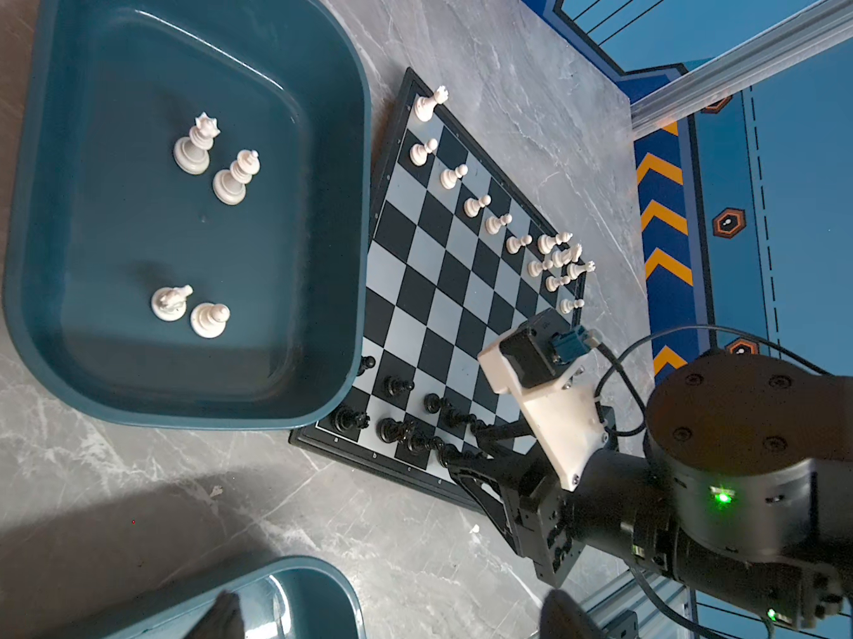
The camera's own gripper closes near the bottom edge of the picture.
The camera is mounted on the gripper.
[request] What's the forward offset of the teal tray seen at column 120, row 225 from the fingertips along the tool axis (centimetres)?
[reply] 19.1 centimeters
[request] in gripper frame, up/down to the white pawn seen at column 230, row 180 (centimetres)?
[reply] 6.8 centimeters up
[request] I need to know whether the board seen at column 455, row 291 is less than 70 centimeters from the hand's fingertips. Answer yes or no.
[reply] Yes
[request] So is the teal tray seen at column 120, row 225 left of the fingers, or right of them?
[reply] Left
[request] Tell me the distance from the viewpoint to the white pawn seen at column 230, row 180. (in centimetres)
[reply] 27.1 centimeters
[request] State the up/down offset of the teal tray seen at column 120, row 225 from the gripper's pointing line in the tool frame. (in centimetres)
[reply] 4.9 centimeters up
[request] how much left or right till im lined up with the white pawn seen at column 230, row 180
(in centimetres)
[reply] 10.0 centimeters to the left
